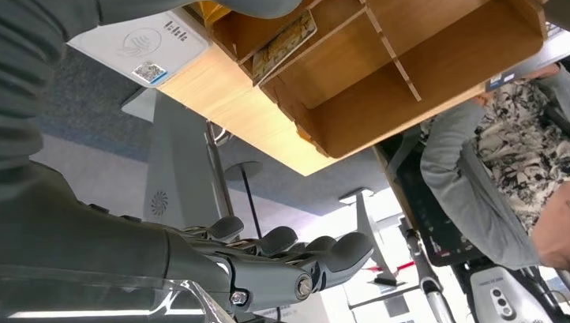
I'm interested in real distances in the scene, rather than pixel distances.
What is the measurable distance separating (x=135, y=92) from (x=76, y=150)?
0.570 meters

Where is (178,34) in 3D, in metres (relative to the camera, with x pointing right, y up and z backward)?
(-0.093, 0.111, -0.292)

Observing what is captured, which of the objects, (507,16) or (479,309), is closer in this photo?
(507,16)

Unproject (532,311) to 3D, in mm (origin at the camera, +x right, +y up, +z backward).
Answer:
(1125, -684, -1584)

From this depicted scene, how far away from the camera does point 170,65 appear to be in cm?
31.9

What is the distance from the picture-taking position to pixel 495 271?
5.596ft

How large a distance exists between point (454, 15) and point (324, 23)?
0.427 feet

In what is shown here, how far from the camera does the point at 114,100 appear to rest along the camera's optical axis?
1.506 meters

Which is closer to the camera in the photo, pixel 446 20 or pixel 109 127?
pixel 446 20

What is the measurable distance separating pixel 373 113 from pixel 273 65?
0.144m

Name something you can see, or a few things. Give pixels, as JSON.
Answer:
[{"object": "card", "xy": [284, 43]}]

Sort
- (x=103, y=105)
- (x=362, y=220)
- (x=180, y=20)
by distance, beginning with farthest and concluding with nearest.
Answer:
(x=362, y=220) > (x=103, y=105) > (x=180, y=20)

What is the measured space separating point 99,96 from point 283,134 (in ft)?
4.019

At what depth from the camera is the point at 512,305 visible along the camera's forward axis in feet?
5.343

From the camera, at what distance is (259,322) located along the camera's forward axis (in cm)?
121.8

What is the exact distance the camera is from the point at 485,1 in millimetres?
301

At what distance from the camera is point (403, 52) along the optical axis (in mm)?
329

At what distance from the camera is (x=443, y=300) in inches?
74.65
